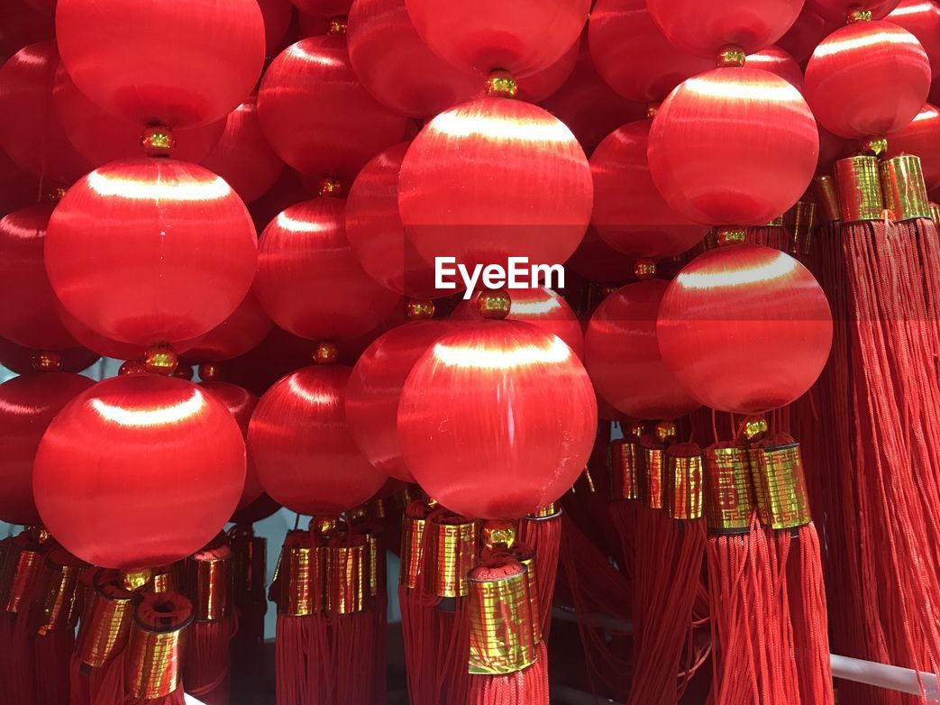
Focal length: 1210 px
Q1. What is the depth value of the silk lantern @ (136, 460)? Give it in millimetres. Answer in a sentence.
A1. It's 462 millimeters away.

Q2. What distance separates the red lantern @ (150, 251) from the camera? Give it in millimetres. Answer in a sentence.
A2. It's roughly 469 millimeters from the lens.

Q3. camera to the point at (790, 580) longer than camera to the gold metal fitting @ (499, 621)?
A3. yes

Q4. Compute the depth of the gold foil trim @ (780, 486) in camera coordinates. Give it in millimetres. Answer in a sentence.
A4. The gold foil trim @ (780, 486) sits about 528 millimeters away.

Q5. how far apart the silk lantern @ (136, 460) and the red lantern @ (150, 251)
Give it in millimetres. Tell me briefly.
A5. 80 millimeters or so.

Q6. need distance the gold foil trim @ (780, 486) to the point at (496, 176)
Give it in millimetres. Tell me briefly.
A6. approx 187 millimeters

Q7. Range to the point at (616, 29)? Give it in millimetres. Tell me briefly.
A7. Looks like 584 millimeters.

